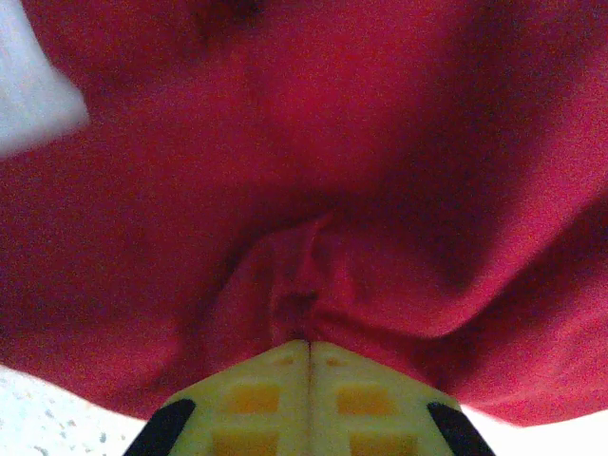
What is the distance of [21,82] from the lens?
130 millimetres

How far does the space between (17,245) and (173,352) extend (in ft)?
0.223

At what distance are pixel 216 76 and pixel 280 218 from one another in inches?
2.23

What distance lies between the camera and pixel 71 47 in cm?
12.8

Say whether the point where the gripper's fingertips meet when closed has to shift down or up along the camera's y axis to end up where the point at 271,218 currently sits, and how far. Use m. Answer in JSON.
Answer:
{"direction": "up", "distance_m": 0.038}

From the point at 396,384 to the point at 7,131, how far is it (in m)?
0.151

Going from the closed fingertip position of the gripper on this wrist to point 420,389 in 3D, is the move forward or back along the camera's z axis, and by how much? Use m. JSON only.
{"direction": "back", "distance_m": 0.026}

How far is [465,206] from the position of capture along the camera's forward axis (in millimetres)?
134

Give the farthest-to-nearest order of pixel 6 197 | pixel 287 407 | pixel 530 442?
pixel 530 442 → pixel 6 197 → pixel 287 407

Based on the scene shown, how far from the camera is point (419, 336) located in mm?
145

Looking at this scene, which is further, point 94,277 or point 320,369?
point 94,277

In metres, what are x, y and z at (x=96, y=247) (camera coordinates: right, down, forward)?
(-0.078, 0.007, 0.137)

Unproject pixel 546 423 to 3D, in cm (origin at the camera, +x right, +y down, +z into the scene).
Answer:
(11.3, 9.1, 17.0)

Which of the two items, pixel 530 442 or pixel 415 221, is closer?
pixel 415 221

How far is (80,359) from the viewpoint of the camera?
0.436ft

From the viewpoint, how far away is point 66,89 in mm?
134

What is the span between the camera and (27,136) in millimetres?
131

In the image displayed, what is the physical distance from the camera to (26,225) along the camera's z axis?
0.132 metres

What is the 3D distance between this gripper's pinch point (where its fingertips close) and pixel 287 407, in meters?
0.031

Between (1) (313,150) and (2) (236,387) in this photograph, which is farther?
(1) (313,150)

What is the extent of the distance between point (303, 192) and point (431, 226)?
0.165 ft

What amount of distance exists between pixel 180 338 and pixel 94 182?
0.217 feet

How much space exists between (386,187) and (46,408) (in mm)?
153

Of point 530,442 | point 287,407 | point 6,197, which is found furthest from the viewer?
point 530,442

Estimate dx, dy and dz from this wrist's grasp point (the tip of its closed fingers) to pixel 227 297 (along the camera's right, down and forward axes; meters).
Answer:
(-0.030, -0.008, 0.045)

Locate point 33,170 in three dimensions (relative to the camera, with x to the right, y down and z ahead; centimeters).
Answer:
(-9.7, -2.1, 13.2)

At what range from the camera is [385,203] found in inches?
5.64
